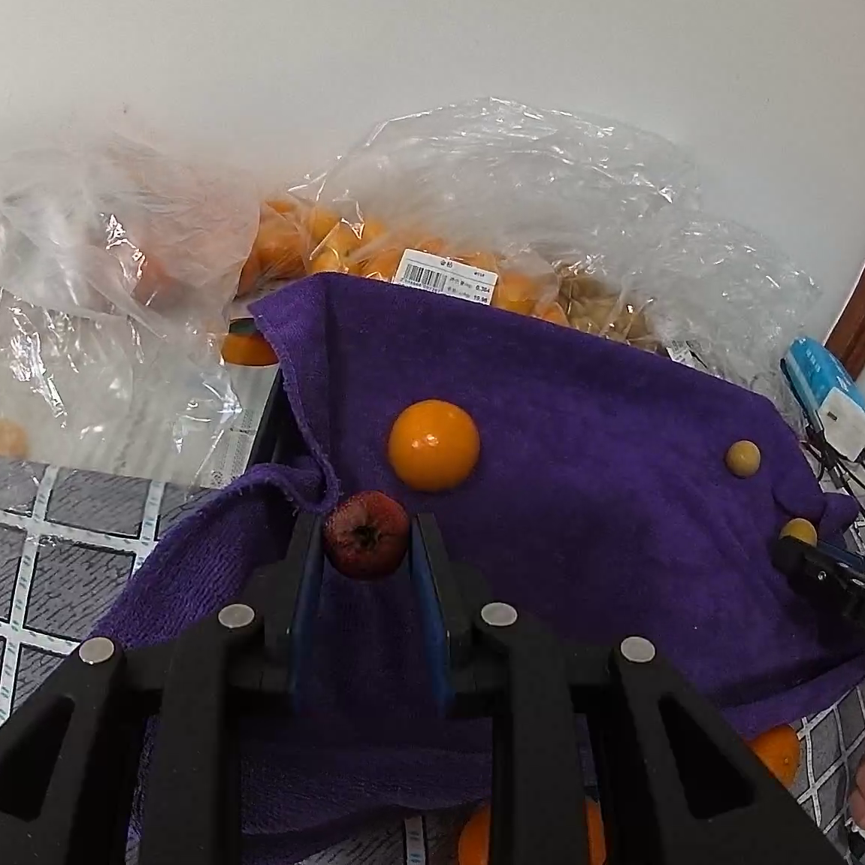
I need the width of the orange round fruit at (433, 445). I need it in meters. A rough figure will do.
About 0.03 meters, judging by the image.

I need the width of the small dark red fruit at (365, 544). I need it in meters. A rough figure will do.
About 0.02 meters, judging by the image.

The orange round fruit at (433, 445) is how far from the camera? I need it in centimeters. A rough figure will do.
16 centimeters or so.

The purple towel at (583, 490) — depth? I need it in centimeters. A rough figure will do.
19 centimeters, roughly.

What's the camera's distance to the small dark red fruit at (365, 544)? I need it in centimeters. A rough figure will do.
The small dark red fruit at (365, 544) sits about 10 centimeters away.

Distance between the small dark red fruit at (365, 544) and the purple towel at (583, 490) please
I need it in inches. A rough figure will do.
Approximately 5 inches.

